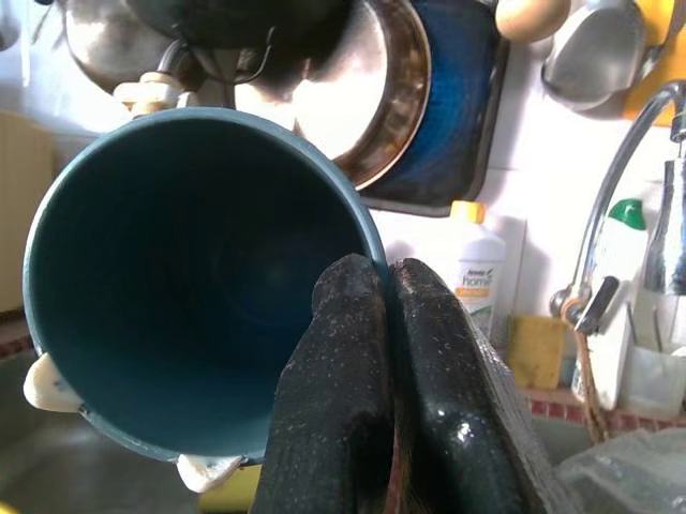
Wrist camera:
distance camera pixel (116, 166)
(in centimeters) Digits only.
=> 11.0
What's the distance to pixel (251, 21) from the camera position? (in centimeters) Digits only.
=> 44.9
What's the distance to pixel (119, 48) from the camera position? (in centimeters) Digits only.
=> 51.6
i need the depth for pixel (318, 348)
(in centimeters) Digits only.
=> 6.3
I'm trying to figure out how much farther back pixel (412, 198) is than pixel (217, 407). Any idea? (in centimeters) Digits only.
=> 42.3
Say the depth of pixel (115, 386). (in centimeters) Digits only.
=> 11.4
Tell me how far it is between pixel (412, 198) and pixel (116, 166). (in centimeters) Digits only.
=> 46.5
